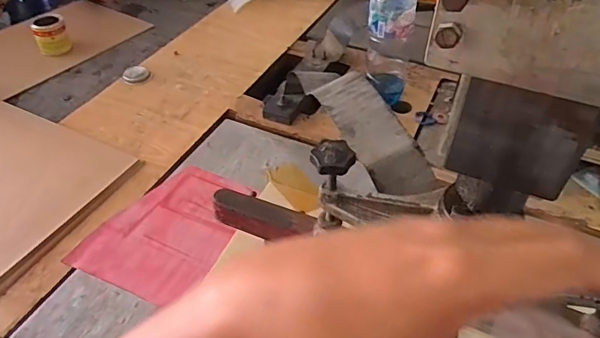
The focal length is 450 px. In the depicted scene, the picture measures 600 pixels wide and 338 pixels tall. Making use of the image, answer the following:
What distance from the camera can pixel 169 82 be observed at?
789mm

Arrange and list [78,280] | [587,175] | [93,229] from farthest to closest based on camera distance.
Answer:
[587,175]
[93,229]
[78,280]

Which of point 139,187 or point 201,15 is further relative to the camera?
point 201,15

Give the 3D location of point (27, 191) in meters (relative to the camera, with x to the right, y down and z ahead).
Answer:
(-0.338, 0.028, 0.567)

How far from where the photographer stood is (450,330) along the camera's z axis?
0.166 metres

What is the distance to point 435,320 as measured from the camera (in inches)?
6.46

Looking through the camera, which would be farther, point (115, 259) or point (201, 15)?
point (201, 15)

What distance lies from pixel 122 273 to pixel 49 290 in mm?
79

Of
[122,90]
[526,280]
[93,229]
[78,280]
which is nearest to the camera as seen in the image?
[526,280]

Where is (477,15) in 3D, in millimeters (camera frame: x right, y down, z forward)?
(86, -75, 218)

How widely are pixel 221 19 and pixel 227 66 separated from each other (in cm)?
18.7

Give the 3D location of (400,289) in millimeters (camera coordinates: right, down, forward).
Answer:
(38, 45, 169)

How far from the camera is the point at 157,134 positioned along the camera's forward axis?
27.12 inches

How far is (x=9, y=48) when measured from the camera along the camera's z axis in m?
0.795

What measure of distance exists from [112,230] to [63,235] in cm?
5.6

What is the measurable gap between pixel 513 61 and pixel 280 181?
42.7 centimetres

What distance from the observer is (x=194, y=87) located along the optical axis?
77.8 centimetres

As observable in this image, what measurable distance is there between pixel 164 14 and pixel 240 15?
0.552 ft

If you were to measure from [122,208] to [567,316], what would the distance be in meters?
0.496

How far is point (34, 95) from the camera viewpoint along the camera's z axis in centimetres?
77.6

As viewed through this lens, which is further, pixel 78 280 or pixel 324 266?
pixel 78 280

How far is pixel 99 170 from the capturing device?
598 mm

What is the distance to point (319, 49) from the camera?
2.614ft
